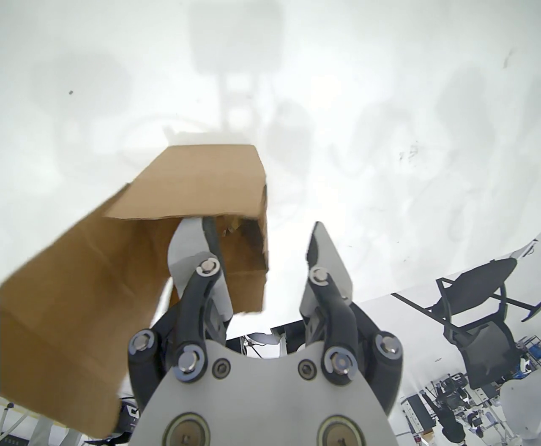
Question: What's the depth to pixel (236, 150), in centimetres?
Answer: 17.0 centimetres

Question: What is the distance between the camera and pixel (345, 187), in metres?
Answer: 0.232 metres

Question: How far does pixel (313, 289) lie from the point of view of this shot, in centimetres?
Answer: 8.4 centimetres

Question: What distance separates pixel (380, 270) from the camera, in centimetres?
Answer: 33.5 centimetres

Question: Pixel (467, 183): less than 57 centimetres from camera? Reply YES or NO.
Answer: YES

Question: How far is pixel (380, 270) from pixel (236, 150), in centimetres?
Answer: 30.6 centimetres

